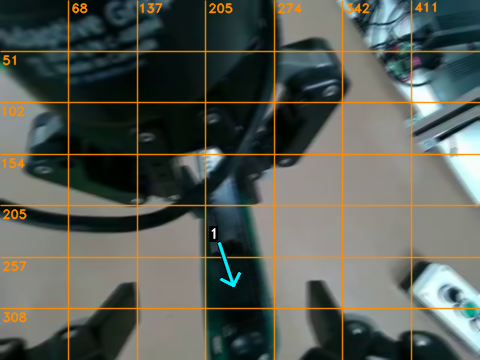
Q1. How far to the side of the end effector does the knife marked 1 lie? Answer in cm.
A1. 0.5 cm right

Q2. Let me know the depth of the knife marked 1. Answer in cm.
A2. 14.1 cm

